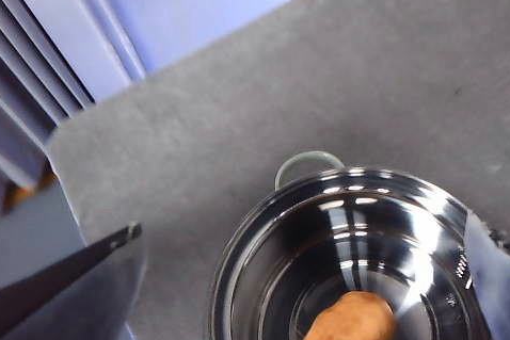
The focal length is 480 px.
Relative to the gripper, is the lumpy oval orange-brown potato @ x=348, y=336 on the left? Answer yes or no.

no

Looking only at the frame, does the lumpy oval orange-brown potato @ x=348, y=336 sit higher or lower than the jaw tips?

lower

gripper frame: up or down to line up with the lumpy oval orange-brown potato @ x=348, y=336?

down

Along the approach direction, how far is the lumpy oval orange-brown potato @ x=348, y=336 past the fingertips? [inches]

about 7.2 in

